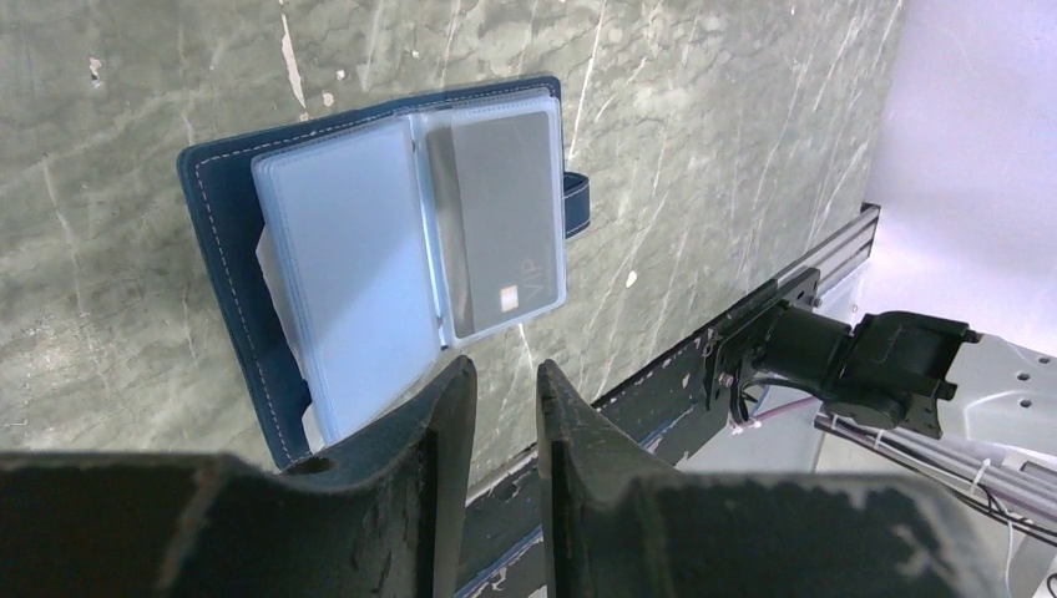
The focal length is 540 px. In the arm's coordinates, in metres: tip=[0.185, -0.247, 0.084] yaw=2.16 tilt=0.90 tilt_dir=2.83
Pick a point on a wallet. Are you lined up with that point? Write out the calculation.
Wallet: at (434, 249)
Where the gripper would land if lowered vertically: (392, 306)
Gap right in the image ≈ 0.024 m
Gap up in the image ≈ 0.014 m
Image right, in the arm's axes = (cos(yaw), sin(yaw)) = (cos(2.16), sin(2.16)) = (-0.556, 0.831)
Image up, in the arm's axes = (-sin(yaw), cos(yaw)) = (-0.831, -0.556)
Move = gap right × image right + gap up × image up = 0.024 × (-0.556, 0.831) + 0.014 × (-0.831, -0.556) = (-0.025, 0.012) m
Goal = tip + move = (0.185, -0.247) + (-0.025, 0.012) = (0.160, -0.235) m
Distance to move = √((-0.025)² + 0.012²) = 0.028 m
Lined up (within 0.02 m)? 0.028 ≥ 0.02, so no
